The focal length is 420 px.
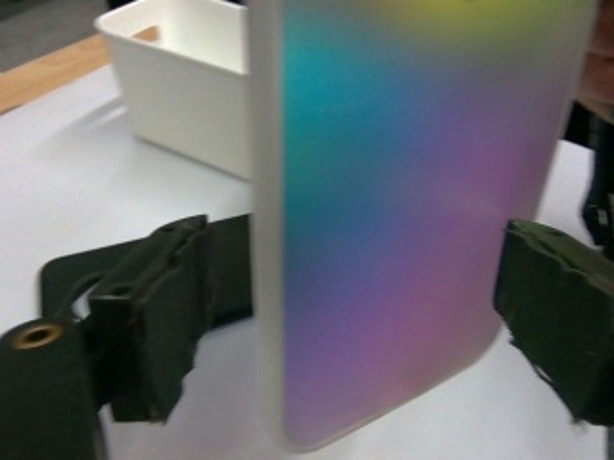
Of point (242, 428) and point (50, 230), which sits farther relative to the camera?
point (50, 230)

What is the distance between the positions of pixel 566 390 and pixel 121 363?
79 millimetres

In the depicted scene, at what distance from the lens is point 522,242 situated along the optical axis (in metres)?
0.09

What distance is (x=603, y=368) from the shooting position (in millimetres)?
67

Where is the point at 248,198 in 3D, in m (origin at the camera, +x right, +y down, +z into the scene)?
(-0.045, -0.025, 0.325)

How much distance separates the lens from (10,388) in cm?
5.4

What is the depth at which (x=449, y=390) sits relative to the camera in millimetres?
234

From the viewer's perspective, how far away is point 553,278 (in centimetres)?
8.0

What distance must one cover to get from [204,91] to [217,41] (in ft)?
0.33

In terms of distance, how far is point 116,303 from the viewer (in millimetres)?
66

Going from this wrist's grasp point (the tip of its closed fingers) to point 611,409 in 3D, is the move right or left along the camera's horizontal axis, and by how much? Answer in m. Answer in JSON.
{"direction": "right", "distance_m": 0.040}

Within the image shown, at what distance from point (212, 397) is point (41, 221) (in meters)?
0.18

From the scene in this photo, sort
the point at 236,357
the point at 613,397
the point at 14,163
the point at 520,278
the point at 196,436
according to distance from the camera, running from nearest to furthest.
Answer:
1. the point at 613,397
2. the point at 520,278
3. the point at 196,436
4. the point at 236,357
5. the point at 14,163

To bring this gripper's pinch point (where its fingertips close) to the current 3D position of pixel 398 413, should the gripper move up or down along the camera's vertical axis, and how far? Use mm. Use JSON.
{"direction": "down", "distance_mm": 91}

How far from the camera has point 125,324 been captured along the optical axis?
0.220 ft

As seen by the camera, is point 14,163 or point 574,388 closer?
point 574,388

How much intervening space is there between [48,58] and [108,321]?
53.2 cm

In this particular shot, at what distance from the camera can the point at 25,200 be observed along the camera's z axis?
0.30m

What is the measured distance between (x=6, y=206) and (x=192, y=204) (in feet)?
0.42

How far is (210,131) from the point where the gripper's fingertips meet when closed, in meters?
0.23

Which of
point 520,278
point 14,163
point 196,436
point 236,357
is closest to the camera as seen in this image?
point 520,278

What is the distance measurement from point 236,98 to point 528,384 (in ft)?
0.83

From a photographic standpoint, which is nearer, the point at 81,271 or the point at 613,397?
the point at 613,397

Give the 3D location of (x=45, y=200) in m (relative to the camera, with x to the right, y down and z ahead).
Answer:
(-0.189, -0.022, 0.303)

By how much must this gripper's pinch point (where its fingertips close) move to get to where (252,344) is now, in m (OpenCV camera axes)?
(-0.044, 0.059, 0.130)

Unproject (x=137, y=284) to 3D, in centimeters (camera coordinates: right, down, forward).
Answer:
(-2.8, 0.9, 7.0)

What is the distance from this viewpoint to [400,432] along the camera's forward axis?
21.6 cm
